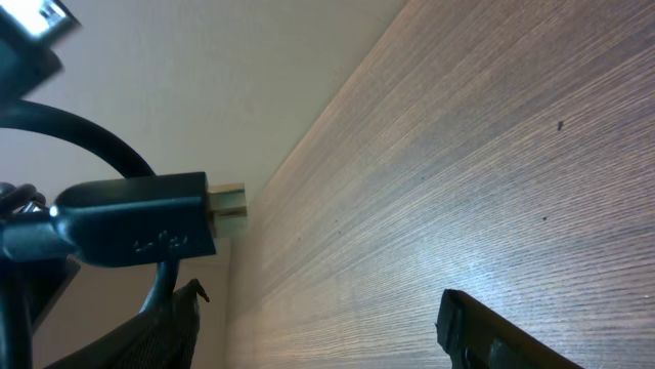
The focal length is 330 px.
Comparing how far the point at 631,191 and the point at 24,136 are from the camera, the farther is the point at 24,136.
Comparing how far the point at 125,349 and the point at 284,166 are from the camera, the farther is the point at 284,166.
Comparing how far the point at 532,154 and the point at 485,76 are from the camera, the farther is the point at 485,76.
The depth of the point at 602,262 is 7.7 in.
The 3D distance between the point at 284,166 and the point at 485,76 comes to 18.9 in.
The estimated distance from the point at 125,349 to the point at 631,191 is 9.8 in.
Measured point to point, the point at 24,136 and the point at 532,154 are 30.0 in apart.
